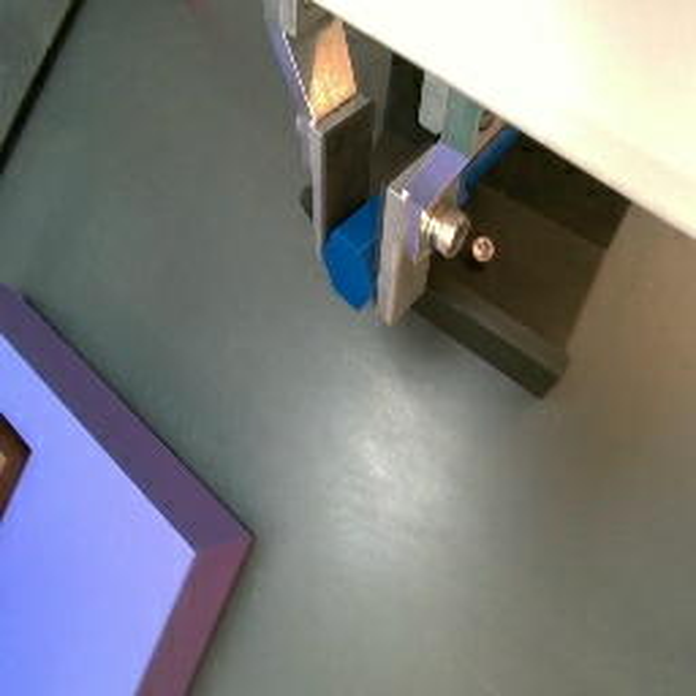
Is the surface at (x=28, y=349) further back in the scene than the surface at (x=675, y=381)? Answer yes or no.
Yes
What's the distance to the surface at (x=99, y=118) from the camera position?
Around 31 centimetres.
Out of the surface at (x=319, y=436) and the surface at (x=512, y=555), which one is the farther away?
The surface at (x=319, y=436) lies farther out.
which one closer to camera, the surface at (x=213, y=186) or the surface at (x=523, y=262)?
It's the surface at (x=523, y=262).
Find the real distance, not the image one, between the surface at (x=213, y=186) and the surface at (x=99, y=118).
approx 11 centimetres
